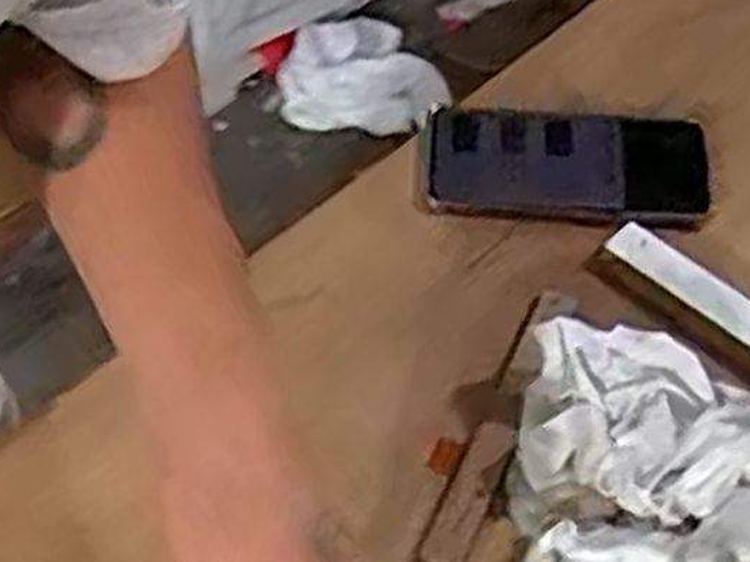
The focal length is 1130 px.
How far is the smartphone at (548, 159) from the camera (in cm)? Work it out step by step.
Edges: (421, 158), (710, 175)
True span across the line of sight: about 16.7 cm
Span in pixels = sqrt((710 - 421)^2 + (175 - 158)^2) = 289 px
Distance from the camera = focal length * true span / span in pixels = 1130 * 16.7 / 289 = 65.3 cm
